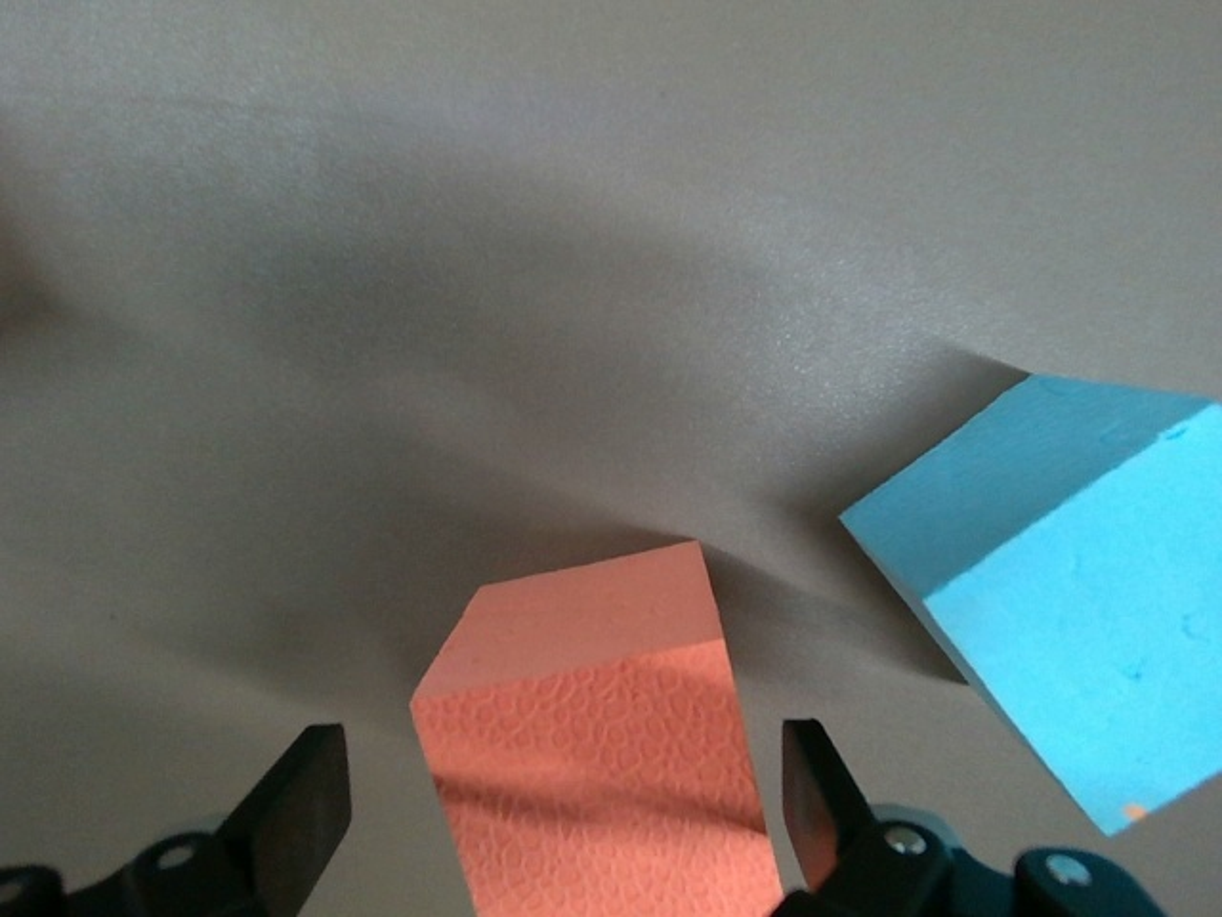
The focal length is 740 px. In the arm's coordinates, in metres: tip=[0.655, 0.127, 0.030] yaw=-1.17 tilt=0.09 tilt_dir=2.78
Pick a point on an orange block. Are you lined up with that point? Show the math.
Orange block: at (592, 738)
Where the gripper would land: (566, 730)
Gap right in the image ≈ 0.008 m
Gap up in the image ≈ 0.015 m
Image right, in the arm's axes = (cos(yaw), sin(yaw)) = (cos(-1.17), sin(-1.17)) = (0.390, -0.921)
Image up, in the arm's axes = (-sin(yaw), cos(yaw)) = (0.921, 0.390)
Move = gap right · image right + gap up · image up = 0.008 · (0.390, -0.921) + 0.015 · (0.921, 0.390) = (0.017, -0.002) m
New position = tip + move = (0.655, 0.127) + (0.017, -0.002) = (0.672, 0.125) m
Distance to move = √(0.017² + (-0.002)²) = 0.017 m
Lined up (within 0.02 m)? 0.017 < 0.02, so yes
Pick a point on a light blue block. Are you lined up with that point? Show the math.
Light blue block: at (1070, 591)
Where the gripper would land: (566, 730)
Gap right in the image ≈ 0.093 m
Gap up in the image ≈ 0.042 m
Image right, in the arm's axes = (cos(yaw), sin(yaw)) = (cos(-1.17), sin(-1.17)) = (0.390, -0.921)
Image up, in the arm's axes = (-sin(yaw), cos(yaw)) = (0.921, 0.390)
Move = gap right · image right + gap up · image up = 0.093 · (0.390, -0.921) + 0.042 · (0.921, 0.390) = (0.075, -0.069) m
New position = tip + move = (0.655, 0.127) + (0.075, -0.069) = (0.730, 0.058) m
Distance to move = √(0.075² + (-0.069)²) = 0.102 m
Lined up (within 0.02 m)? 0.102 ≥ 0.02, so no
